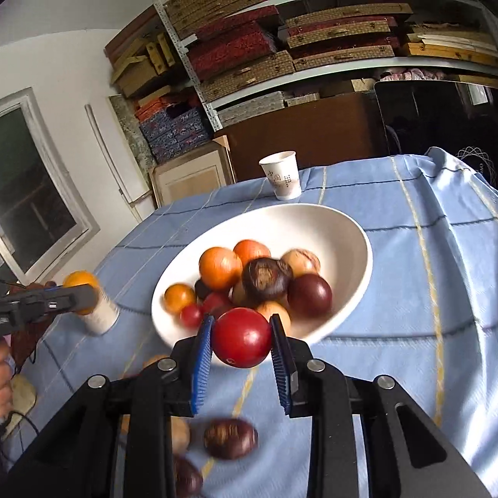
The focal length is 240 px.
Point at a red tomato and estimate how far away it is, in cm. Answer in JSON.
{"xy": [241, 332], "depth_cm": 10.6}
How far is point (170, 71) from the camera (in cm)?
114.8
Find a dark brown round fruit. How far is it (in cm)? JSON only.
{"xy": [267, 277], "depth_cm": 19.7}
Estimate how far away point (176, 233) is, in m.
0.52
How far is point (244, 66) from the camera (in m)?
0.92
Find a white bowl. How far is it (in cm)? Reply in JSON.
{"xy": [324, 230], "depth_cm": 29.3}
